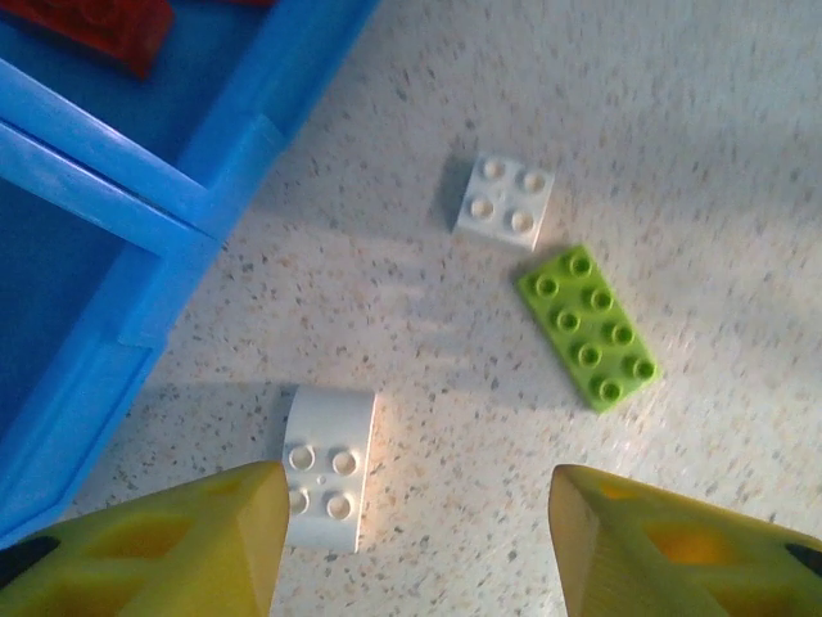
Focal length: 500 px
Operator: How far to go forward till I'm level with the white lego @ [329, 420], in cm? Number only.
Robot: 8.1
Operator: What is the forward (approach-axis) distance from the jaw tips to the red lego @ [126, 31], in cm? Number only.
Robot: 14.4
Operator: sideways offset the red lego @ [126, 31] vs gripper
I need it in cm.
Robot: left 11.1
Operator: Which way and how far, horizontally and vertically, to line the fingers up with the blue bin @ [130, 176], in cm?
Robot: left 7.8 and up 4.4
Operator: Please report the distance between the fingertips and the lime green brick. I need it in cm. Number only.
Robot: 13.0
